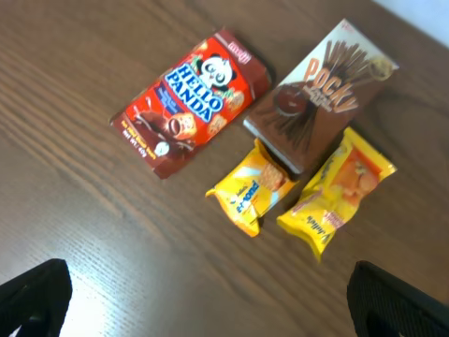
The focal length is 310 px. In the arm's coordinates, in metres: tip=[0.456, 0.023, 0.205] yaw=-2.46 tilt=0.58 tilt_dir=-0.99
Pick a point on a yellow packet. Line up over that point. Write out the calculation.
Yellow packet: pixel (357, 168)
Spot straight below the gripper: (192, 227)
Error right in the picture ≈ 0.155 m
Error up in the picture ≈ 0.058 m
Picture right, in the arm's axes = (cos(yaw), sin(yaw)) = (cos(-2.46), sin(-2.46)) = (-0.777, -0.630)
Picture up, in the arm's axes = (-sin(yaw), cos(yaw)) = (0.630, -0.777)
Move = error right × picture right + error up × picture up = 0.155 × (-0.777, -0.630) + 0.058 × (0.630, -0.777) = (-0.084, -0.143) m
Target = tip + move = (0.456, 0.023) + (-0.084, -0.143) = (0.372, -0.120) m
Distance to move = √((-0.084)² + (-0.143)²) = 0.166 m
Lined up before the move (within 0.02 m)? 0.166 ≥ 0.02, so no
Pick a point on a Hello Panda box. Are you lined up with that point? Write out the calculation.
Hello Panda box: pixel (206, 90)
Spot straight below the gripper: (192, 227)
Error right in the picture ≈ 0.010 m
Error up in the picture ≈ 0.126 m
Picture right, in the arm's axes = (cos(yaw), sin(yaw)) = (cos(-2.46), sin(-2.46)) = (-0.777, -0.630)
Picture up, in the arm's axes = (-sin(yaw), cos(yaw)) = (0.630, -0.777)
Move = error right × picture right + error up × picture up = 0.010 × (-0.777, -0.630) + 0.126 × (0.630, -0.777) = (0.072, -0.104) m
Target = tip + move = (0.456, 0.023) + (0.072, -0.104) = (0.528, -0.081) m
Distance to move = √(0.072² + (-0.104)²) = 0.126 m
Lined up (within 0.02 m)? 0.126 ≥ 0.02, so no
